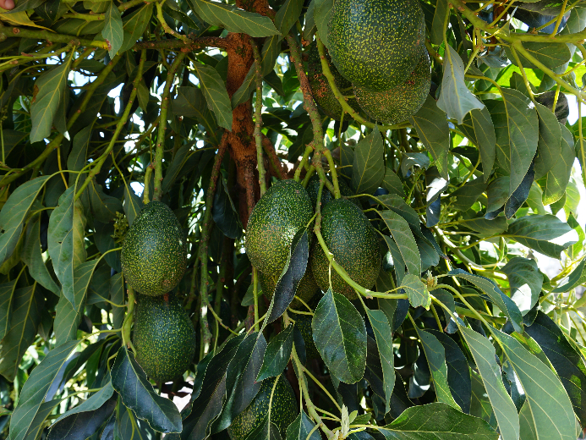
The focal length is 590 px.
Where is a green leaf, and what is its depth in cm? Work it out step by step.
Location: (68, 244)
Edge pixels: (66, 189), (77, 310)
Size in the image = sqrt((77 - 66)**2 + (310 - 189)**2) = 121 px
Real size ~ 13.1 cm
Distance = focal length * real size / size in the image = 590 * 13.1 / 121 = 63.9 cm
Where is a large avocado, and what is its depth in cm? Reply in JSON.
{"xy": [375, 30], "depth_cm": 51.7}
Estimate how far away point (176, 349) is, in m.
0.644
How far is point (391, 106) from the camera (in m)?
0.564
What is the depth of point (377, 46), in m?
0.515
